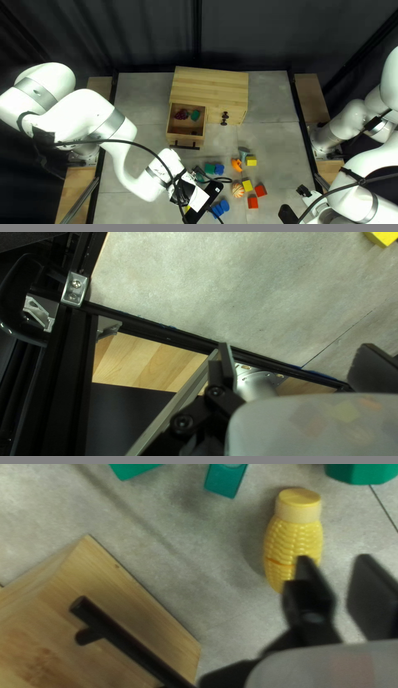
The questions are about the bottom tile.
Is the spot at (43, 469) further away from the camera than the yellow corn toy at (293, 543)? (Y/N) Y
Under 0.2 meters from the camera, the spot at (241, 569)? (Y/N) N
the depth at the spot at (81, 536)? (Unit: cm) 27.4
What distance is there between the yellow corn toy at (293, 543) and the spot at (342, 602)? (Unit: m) 0.101
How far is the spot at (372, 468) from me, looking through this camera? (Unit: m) 0.154
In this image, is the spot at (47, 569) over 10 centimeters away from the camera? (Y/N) Y
